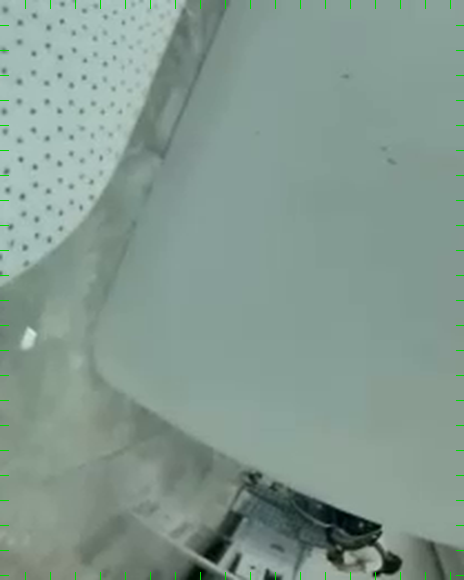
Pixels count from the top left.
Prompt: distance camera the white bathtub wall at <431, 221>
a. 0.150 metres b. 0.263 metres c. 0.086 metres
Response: b.

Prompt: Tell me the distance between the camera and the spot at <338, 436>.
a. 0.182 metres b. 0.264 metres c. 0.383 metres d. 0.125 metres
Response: b.

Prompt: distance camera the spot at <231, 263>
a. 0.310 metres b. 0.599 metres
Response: a.

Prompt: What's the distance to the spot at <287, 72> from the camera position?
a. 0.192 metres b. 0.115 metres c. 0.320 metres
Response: c.

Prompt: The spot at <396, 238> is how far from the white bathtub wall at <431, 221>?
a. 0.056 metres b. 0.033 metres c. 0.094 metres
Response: b.

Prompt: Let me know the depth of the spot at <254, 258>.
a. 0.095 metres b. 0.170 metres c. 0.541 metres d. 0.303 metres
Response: d.

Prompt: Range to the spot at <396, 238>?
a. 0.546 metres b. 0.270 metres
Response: b.

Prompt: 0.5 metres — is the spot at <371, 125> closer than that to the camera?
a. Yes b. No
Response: a.

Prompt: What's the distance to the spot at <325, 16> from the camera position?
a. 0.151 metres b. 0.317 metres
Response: b.

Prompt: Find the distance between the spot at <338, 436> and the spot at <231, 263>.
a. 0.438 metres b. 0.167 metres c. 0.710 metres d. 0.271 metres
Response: b.

